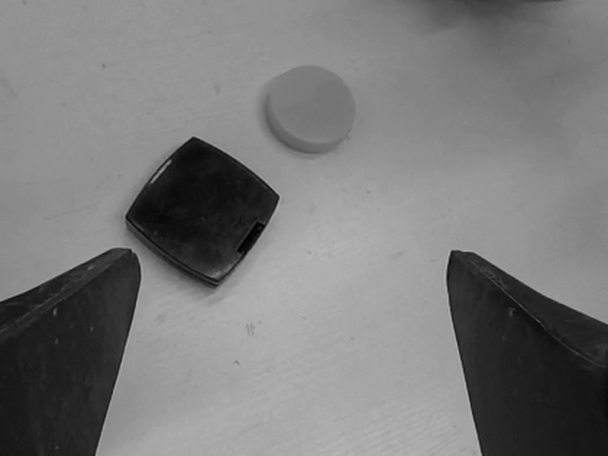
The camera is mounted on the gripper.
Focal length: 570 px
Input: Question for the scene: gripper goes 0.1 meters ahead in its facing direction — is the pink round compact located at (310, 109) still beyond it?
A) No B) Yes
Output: B)
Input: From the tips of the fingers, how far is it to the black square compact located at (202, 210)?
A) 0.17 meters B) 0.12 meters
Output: A)
